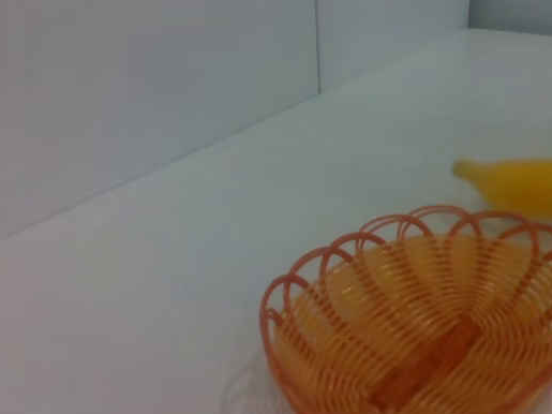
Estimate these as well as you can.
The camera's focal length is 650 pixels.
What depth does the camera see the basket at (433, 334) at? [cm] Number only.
33.6
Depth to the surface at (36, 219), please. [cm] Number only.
47.3
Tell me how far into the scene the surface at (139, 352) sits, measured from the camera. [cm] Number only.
35.3
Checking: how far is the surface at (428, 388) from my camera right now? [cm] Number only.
30.9
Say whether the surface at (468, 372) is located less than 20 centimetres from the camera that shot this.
no
